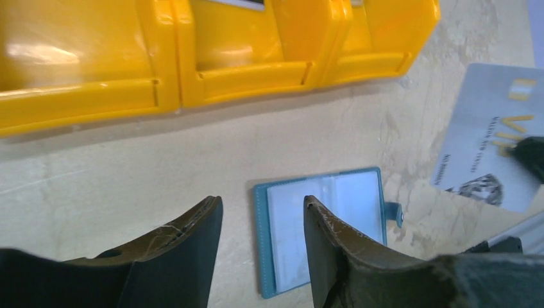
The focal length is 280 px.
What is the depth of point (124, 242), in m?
0.206
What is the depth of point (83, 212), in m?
0.195
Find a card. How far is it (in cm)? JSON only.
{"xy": [497, 117], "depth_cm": 15.7}
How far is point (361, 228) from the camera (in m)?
0.298
